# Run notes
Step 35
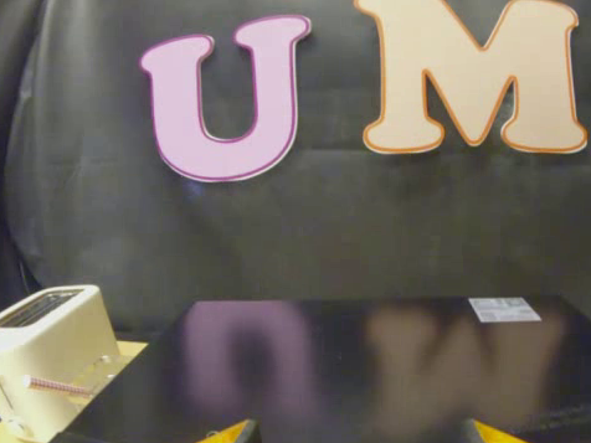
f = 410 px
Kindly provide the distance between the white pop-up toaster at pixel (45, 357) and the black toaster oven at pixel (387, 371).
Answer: about 371 mm
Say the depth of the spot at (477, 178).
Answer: about 573 mm
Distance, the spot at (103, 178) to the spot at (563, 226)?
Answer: about 817 mm
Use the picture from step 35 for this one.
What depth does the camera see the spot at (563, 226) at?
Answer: about 556 mm
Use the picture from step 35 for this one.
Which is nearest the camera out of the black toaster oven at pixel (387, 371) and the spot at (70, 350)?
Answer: the black toaster oven at pixel (387, 371)
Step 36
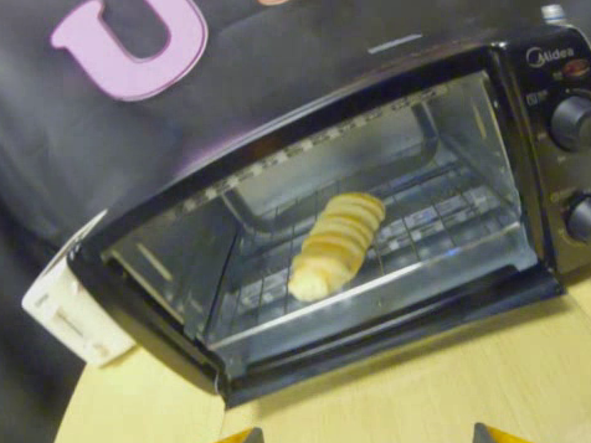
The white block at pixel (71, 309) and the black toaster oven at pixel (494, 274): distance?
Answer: about 481 mm
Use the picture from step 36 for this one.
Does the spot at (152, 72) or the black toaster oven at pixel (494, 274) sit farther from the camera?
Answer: the spot at (152, 72)
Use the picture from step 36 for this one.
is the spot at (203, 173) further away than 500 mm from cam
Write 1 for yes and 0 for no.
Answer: 0
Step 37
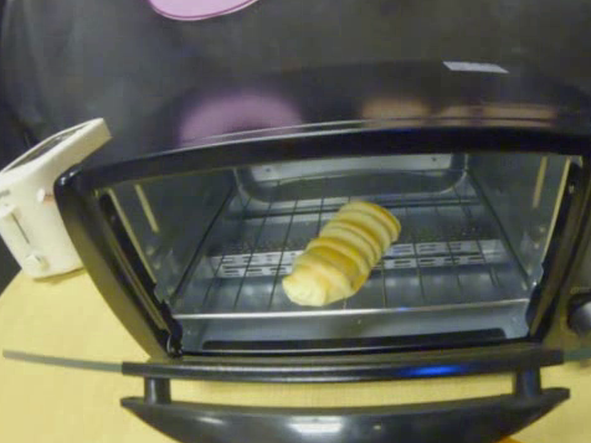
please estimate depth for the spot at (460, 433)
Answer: about 78 mm
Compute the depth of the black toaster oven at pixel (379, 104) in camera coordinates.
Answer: about 209 mm
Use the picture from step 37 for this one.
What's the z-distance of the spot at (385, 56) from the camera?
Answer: about 616 mm
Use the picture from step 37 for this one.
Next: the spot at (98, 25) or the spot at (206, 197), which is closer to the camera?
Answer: the spot at (206, 197)
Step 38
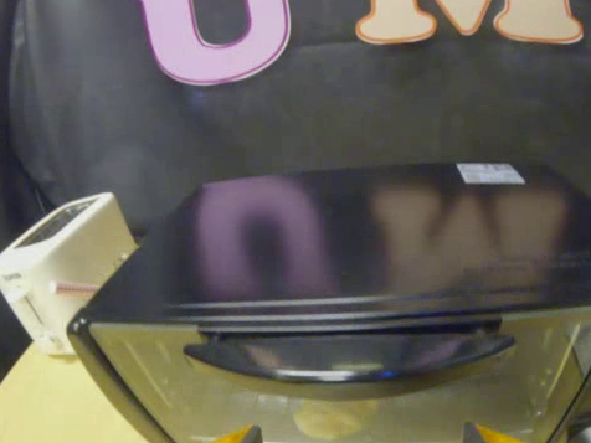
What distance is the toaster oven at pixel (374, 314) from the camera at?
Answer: about 164 mm
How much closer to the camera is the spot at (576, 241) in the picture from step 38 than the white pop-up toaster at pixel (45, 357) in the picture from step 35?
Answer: 172 mm
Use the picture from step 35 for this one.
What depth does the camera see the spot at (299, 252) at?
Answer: about 662 mm
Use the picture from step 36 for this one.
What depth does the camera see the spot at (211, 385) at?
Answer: about 279 mm
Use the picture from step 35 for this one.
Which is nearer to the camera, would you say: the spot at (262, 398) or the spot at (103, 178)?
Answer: the spot at (262, 398)
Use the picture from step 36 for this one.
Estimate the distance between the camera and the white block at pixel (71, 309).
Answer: about 456 mm
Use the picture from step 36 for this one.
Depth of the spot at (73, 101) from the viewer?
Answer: about 720 mm
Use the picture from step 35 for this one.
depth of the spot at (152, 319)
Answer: about 760 mm
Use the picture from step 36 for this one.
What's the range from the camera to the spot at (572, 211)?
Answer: about 201 mm
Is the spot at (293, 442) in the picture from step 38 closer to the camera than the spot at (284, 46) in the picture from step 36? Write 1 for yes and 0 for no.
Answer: 1
